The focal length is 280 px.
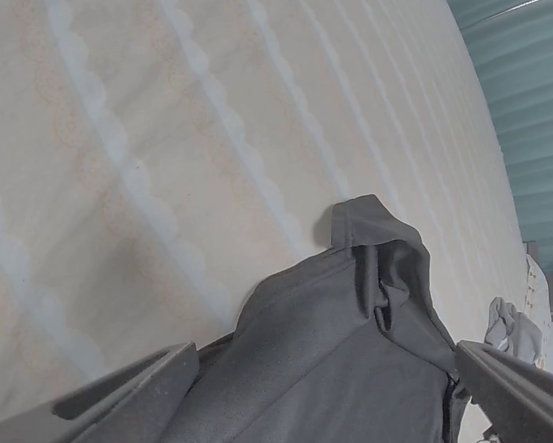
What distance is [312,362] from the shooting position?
0.180 metres

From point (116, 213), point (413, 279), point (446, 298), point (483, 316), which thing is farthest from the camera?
point (483, 316)

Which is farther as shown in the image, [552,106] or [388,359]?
[552,106]

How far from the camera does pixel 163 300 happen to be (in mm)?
154

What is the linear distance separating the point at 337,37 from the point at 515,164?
152.6cm

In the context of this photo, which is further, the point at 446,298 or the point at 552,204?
the point at 552,204

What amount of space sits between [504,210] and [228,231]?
1.025m

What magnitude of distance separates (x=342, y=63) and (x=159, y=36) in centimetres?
19.6

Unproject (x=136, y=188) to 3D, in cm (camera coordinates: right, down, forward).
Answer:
(-7.9, -1.8, 15.2)

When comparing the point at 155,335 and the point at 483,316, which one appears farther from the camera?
the point at 483,316

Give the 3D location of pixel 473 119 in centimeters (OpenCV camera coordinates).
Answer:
(55.5, -29.4, 65.0)

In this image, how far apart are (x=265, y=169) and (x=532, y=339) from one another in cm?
72.5

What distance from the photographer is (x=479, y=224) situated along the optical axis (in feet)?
1.752

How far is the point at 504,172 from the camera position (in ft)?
3.017

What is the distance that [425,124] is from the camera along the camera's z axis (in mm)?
397

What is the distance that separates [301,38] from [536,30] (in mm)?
1457

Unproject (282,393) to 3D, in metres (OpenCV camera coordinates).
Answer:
(0.000, 0.109, 0.163)

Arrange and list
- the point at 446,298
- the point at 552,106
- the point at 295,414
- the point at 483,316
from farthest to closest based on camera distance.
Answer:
the point at 552,106
the point at 483,316
the point at 446,298
the point at 295,414

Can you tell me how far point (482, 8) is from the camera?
0.902 meters

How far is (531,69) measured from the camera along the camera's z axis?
89.1 centimetres

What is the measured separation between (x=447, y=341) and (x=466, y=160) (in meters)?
0.402

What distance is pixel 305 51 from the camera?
24.3 centimetres

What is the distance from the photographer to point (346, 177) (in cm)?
26.0
